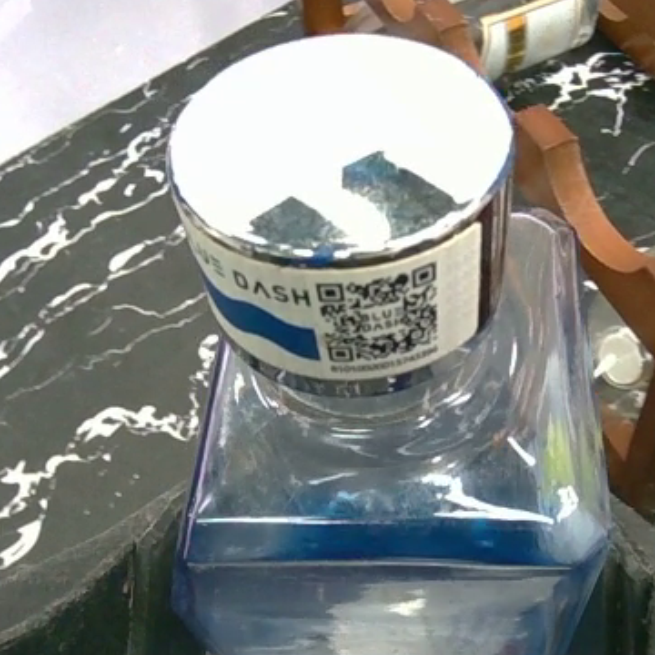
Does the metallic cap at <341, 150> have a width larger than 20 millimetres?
Yes
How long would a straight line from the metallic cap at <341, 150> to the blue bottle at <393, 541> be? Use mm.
Approx. 43 millimetres
